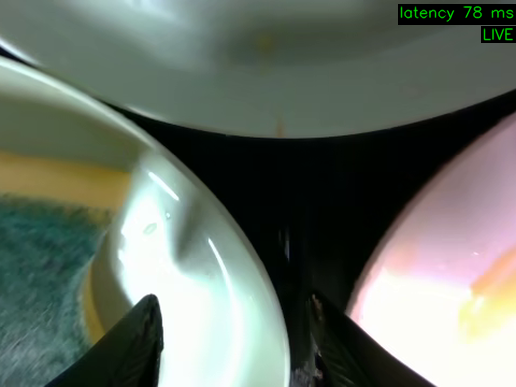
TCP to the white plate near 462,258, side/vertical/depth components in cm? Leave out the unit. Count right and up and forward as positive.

[6.6, 1.5, 0.7]

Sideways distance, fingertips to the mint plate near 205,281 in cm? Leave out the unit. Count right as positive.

-0.5

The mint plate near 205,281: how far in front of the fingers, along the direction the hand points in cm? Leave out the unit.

1.7

